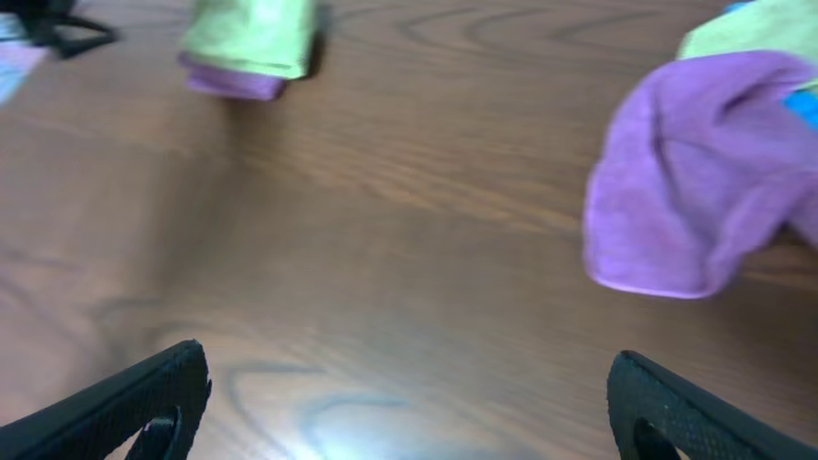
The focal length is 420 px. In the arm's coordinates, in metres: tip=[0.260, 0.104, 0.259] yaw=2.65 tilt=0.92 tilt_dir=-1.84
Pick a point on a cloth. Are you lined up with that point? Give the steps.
Cloth: at (706, 174)
Spot straight below the gripper: (501, 418)
Error right in the image ≈ 0.193 m
Error up in the image ≈ 0.191 m
Image right, in the arm's axes = (cos(yaw), sin(yaw)) = (cos(2.65), sin(2.65)) = (-0.882, 0.472)
Image up, in the arm's axes = (-sin(yaw), cos(yaw)) = (-0.472, -0.882)
Move = error right × image right + error up × image up = 0.193 × (-0.882, 0.472) + 0.191 × (-0.472, -0.882) = (-0.260, -0.077) m
New position = tip + move = (0.260, 0.104) + (-0.260, -0.077) = (0.000, 0.027) m
Length of the move = √((-0.260)² + (-0.077)²) = 0.271 m
Lined up (within 0.02 m)? 0.271 ≥ 0.02, so no
